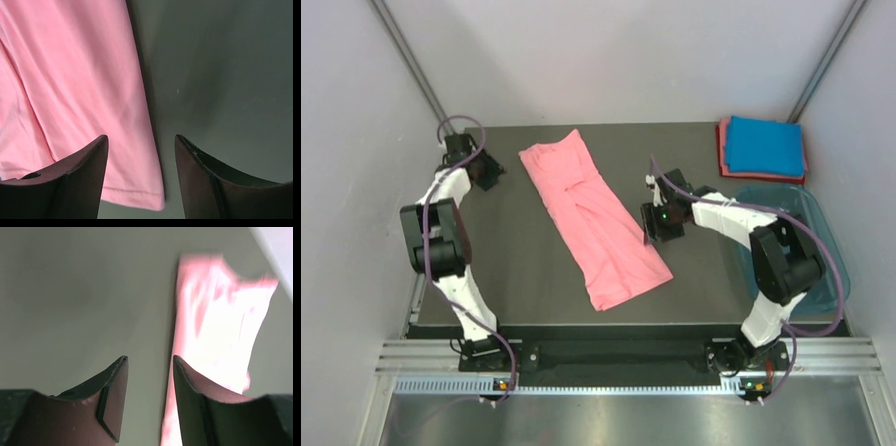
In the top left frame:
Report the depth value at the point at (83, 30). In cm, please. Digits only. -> 15.0
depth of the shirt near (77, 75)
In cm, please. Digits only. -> 17.1
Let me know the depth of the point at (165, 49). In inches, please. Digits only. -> 5.7
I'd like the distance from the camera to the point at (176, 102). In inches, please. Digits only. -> 6.4
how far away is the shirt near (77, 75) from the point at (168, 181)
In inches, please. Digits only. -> 5.6
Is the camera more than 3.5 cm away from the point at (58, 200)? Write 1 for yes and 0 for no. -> 1
